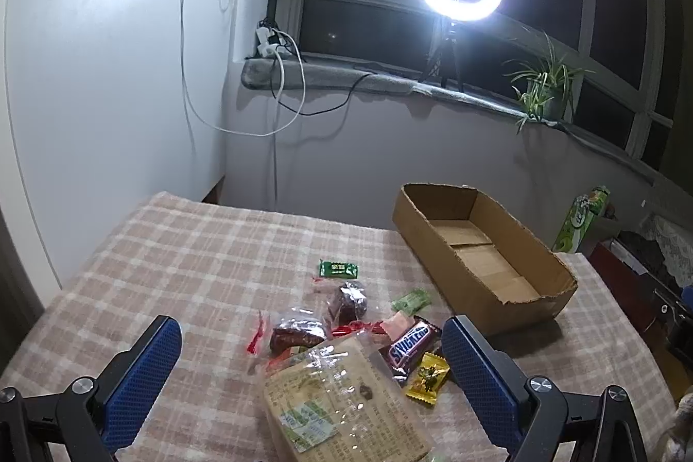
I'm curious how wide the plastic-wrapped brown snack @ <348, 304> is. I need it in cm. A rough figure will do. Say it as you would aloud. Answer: four centimetres
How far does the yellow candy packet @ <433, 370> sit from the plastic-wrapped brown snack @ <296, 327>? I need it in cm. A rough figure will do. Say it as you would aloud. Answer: thirteen centimetres
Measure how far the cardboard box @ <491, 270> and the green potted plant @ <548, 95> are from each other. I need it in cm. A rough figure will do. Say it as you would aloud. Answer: fifty-six centimetres
